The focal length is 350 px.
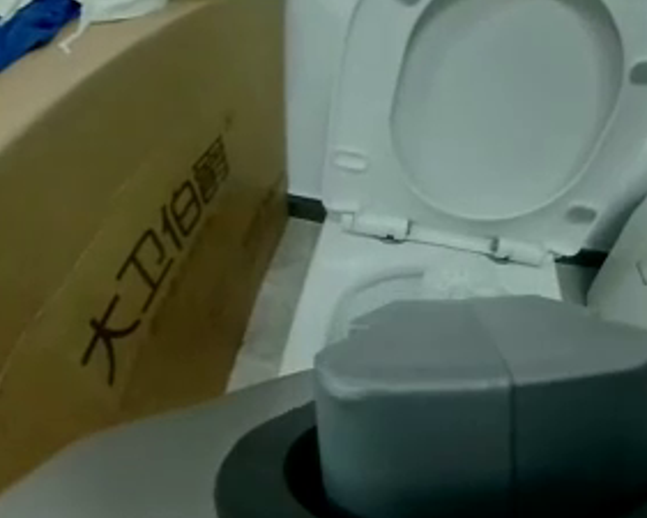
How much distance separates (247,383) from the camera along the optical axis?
76.9cm

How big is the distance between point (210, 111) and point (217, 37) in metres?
0.10

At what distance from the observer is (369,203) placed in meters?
0.44

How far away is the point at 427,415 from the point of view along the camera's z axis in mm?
59

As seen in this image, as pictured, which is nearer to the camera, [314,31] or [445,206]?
[445,206]

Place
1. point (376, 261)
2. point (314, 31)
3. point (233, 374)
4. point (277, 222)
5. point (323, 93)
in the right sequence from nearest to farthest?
point (376, 261) → point (314, 31) → point (323, 93) → point (233, 374) → point (277, 222)

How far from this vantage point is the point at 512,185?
1.193ft

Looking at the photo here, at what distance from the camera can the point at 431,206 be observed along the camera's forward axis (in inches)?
15.83

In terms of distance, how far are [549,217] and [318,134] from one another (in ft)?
1.78

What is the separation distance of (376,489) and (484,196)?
1.277ft

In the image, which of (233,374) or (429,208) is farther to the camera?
(233,374)

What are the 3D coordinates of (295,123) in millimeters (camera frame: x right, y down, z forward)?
(-73, -290, 756)

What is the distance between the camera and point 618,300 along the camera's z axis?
633 millimetres

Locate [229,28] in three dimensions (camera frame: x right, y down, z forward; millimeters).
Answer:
(-145, -286, 420)

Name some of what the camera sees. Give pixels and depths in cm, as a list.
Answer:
- lid (514, 79): 27.8 cm

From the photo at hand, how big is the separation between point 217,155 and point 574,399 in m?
0.54

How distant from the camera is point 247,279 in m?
0.79

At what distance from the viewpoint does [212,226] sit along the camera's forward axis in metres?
0.58
